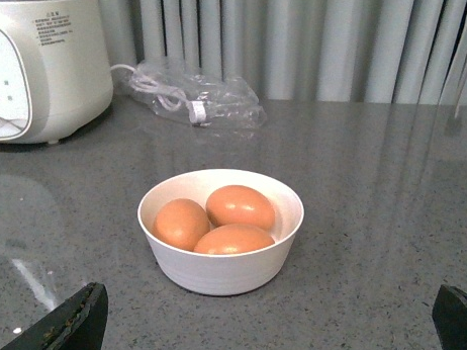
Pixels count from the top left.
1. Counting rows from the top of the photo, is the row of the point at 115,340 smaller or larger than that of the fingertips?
The row number is larger for the point at 115,340.
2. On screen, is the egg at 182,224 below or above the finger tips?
In the 2D image, the egg at 182,224 is above the finger tips.
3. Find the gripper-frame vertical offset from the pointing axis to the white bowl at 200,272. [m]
Move 0.095 m down.
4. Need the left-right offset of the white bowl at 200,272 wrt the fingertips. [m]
Estimate: 0.028 m to the left.
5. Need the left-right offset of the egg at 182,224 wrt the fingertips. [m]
Estimate: 0.043 m to the left.
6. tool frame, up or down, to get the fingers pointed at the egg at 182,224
The gripper should go down.
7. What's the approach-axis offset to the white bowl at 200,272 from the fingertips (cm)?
The white bowl at 200,272 is 12.5 cm ahead.
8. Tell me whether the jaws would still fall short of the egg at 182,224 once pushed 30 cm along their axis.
no
